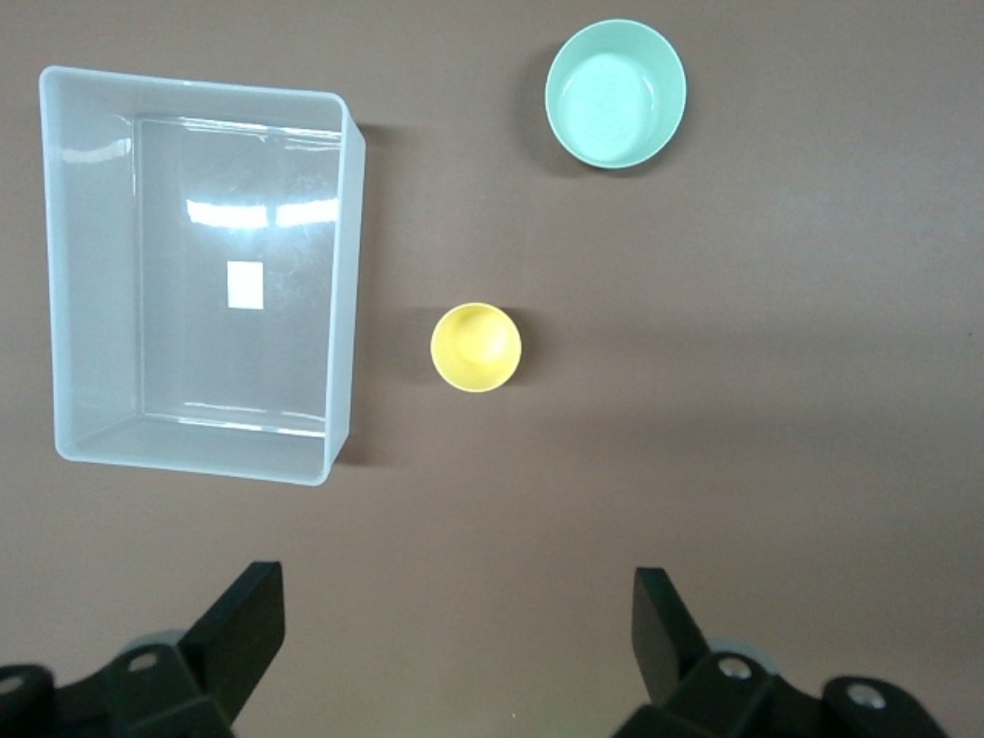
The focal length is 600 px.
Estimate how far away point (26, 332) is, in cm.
59.5
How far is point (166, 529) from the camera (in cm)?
63.0
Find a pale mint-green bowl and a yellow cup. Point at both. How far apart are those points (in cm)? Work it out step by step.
Pale mint-green bowl: pixel (617, 80), depth ≈ 54.5 cm
Yellow cup: pixel (477, 346), depth ≈ 58.2 cm
Offset in the image plane ≈ 27.6 cm
Depth offset = 58.2 - 54.5 = 3.7 cm
Straight-line distance = √(offset in the image plane² + depth offset²) = √(27.6² + 3.7²) = 27.8 cm
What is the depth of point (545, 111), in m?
0.552
